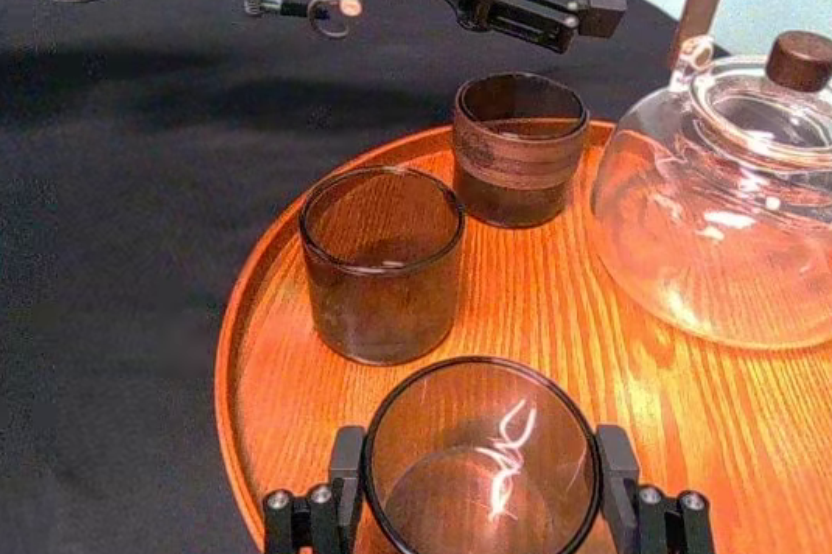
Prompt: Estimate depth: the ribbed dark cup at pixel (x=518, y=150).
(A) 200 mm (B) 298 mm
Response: B

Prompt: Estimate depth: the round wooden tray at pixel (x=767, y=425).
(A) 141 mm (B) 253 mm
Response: B

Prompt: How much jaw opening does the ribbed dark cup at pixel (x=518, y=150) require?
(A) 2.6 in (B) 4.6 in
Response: A

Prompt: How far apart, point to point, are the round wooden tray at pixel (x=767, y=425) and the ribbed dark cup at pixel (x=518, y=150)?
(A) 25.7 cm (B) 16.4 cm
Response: B

